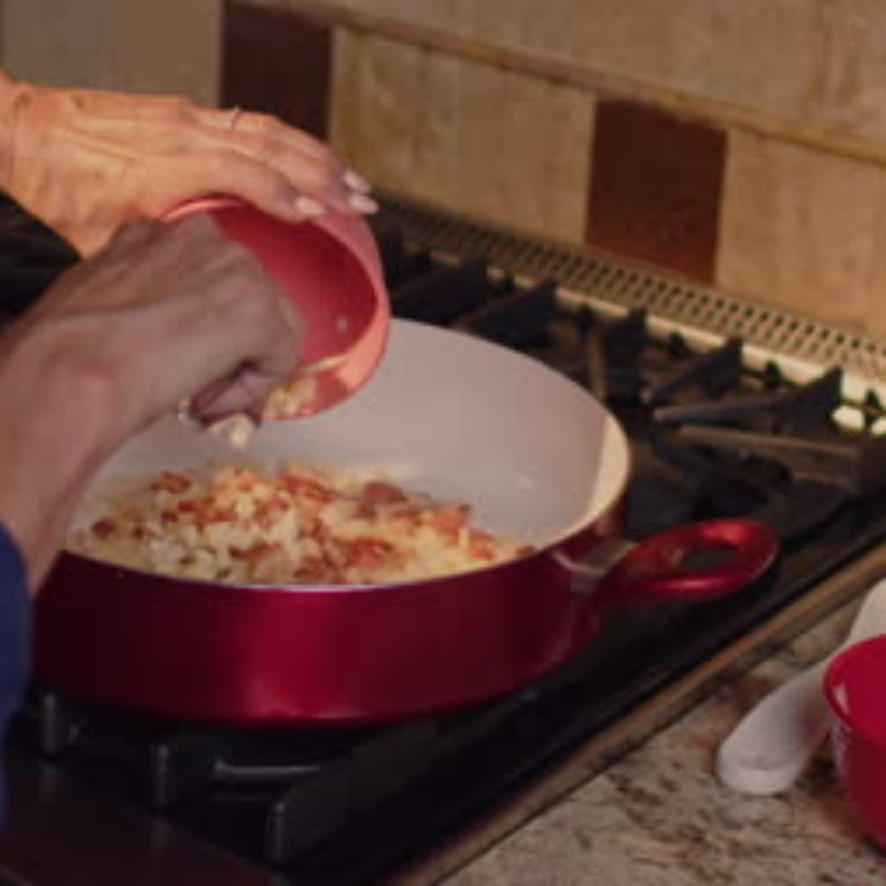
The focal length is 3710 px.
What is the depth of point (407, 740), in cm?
153.8
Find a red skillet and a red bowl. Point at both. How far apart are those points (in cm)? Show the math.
Red skillet: pixel (372, 632), depth ~ 151.7 cm
Red bowl: pixel (316, 288), depth ~ 164.0 cm
Offset across the image ~ 14.6 cm
Depth offset = 164.0 - 151.7 = 12.3 cm
Distance = sqrt(offset across the image**2 + depth offset**2) = sqrt(14.6**2 + 12.3**2) = 19.1 cm
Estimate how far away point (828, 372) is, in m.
1.84
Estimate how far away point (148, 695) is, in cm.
154.7
